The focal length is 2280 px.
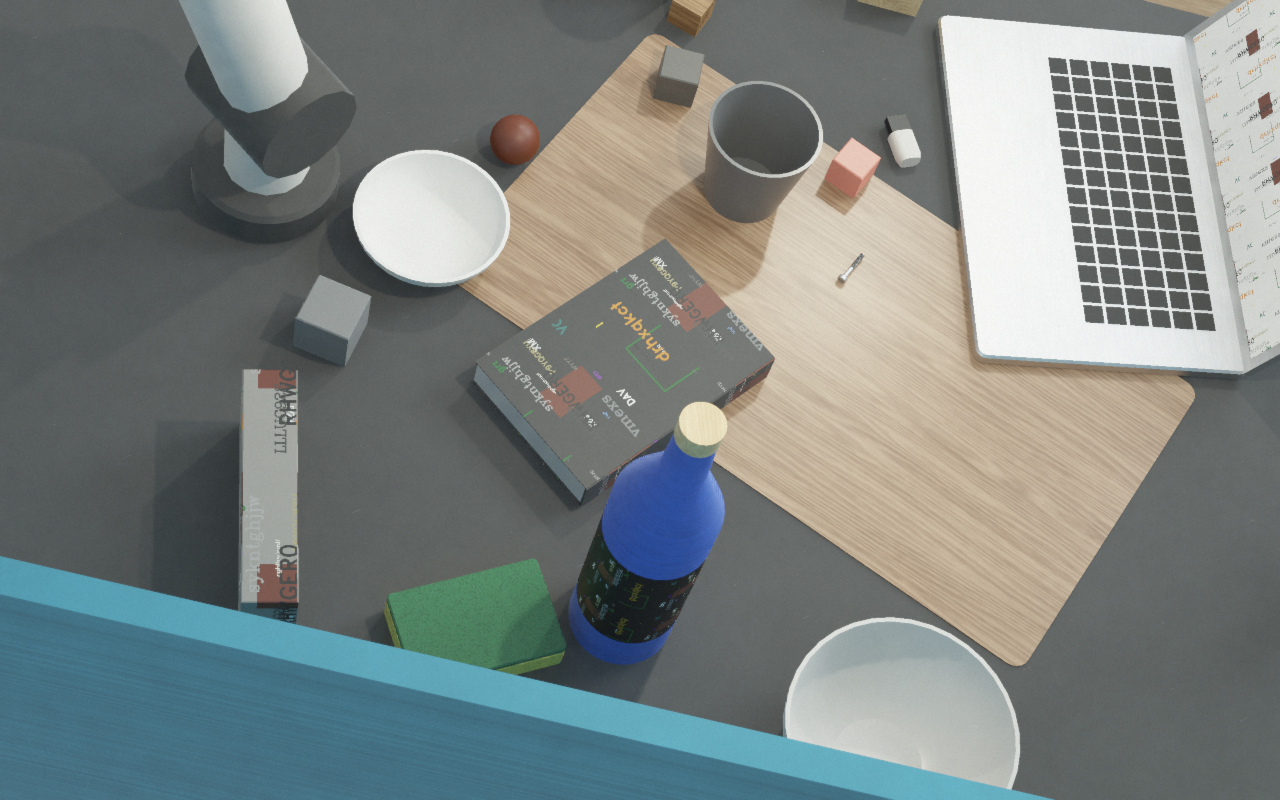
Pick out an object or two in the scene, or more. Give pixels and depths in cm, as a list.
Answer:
- book [620,369]: 171.4 cm
- sponge [481,619]: 160.1 cm

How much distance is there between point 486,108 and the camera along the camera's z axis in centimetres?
184.4

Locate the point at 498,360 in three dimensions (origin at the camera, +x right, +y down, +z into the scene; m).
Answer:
(-0.105, -0.029, 1.699)

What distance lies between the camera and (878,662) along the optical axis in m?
1.640

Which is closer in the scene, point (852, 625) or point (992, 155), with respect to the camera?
point (852, 625)

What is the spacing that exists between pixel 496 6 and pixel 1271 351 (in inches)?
27.19

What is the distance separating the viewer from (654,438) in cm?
169.1

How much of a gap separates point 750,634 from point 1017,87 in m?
0.567

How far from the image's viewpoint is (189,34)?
182.7 cm

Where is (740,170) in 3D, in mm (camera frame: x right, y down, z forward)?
(77, -176, 1754)

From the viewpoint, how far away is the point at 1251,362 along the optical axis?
1833 millimetres

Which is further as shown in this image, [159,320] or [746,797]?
[159,320]

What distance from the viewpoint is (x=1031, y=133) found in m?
1.915

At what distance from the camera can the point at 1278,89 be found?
188.4cm

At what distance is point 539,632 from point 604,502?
0.133 meters

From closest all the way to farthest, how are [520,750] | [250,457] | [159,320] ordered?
[520,750], [250,457], [159,320]

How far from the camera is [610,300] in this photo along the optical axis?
174.1 cm

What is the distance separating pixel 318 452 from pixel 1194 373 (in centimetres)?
70.3
